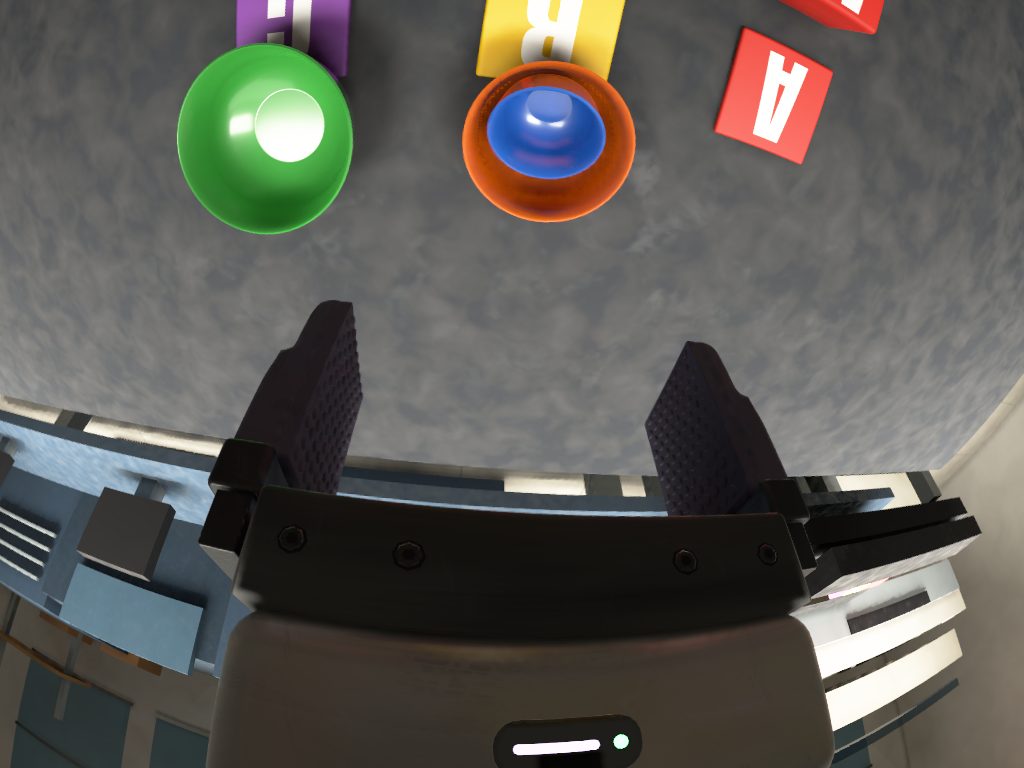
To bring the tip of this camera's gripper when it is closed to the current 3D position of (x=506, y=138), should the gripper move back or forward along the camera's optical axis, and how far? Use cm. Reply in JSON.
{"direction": "forward", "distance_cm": 16.0}

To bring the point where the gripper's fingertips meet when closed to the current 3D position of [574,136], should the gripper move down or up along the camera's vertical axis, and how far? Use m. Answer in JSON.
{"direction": "up", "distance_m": 0.182}

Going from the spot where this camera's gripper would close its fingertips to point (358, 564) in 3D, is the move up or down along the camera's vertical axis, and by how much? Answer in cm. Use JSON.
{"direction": "down", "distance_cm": 3.0}

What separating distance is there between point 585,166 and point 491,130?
7.1cm

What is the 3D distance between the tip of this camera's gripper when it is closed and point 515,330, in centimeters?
32.9

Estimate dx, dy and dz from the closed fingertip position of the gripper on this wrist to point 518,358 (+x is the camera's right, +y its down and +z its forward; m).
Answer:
(0.006, -0.023, 0.352)

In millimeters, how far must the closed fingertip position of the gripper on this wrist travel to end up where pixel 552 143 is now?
252

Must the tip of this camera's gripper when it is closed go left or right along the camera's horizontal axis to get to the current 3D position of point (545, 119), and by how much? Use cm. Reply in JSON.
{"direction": "right", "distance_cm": 2.4}

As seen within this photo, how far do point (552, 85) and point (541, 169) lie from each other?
0.075 m

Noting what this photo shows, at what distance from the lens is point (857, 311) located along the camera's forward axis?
43.5 centimetres

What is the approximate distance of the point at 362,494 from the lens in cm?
126.6

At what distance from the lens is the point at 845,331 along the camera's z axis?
45.7cm

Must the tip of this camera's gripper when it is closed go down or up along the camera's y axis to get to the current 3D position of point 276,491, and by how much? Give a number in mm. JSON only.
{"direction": "down", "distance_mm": 21}

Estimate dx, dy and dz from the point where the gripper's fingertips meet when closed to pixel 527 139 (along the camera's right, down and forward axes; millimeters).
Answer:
(10, -182, 173)

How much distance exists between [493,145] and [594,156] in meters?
0.070

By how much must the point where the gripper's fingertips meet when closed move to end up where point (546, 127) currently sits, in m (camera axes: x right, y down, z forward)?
(0.025, -0.192, 0.170)

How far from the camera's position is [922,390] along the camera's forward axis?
0.541 meters

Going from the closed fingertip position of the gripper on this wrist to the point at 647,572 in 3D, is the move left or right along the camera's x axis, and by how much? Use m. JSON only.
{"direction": "right", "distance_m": 0.019}

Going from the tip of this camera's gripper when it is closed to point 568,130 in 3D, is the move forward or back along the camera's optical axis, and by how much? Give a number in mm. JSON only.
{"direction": "forward", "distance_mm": 167}

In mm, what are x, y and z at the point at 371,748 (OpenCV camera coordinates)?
(-17, 43, 38)
